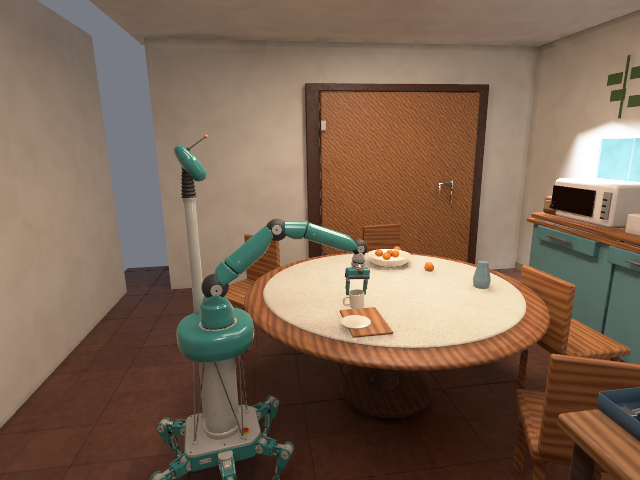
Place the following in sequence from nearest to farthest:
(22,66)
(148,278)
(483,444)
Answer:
(483,444)
(22,66)
(148,278)

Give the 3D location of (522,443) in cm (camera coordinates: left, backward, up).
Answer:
(-100.5, -195.5, -101.0)

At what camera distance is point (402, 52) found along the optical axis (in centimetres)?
444.3

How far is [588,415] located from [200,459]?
1563 mm

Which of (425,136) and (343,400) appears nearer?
(343,400)

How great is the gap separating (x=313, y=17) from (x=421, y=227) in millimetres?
2571

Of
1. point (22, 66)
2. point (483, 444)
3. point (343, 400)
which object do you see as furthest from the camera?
point (22, 66)

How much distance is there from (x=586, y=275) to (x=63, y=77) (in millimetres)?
4743

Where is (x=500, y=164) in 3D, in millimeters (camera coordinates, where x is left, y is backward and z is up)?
(-2255, -4917, 943)

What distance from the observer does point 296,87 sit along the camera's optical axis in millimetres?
4369

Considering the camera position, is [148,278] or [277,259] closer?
[277,259]

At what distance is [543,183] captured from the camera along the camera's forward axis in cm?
467.7

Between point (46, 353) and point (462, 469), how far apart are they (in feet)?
9.570

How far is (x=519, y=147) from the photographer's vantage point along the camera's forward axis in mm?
4901

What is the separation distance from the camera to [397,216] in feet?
15.394

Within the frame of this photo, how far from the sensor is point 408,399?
8.150 feet

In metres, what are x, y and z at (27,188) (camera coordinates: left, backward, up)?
(2.063, -2.776, 0.363)

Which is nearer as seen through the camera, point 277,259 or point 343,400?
point 343,400

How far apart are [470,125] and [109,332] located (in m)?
4.376

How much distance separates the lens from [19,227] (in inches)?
104.91

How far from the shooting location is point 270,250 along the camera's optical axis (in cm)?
336.9

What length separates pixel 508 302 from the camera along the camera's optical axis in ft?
7.228

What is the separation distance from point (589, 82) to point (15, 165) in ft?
16.583
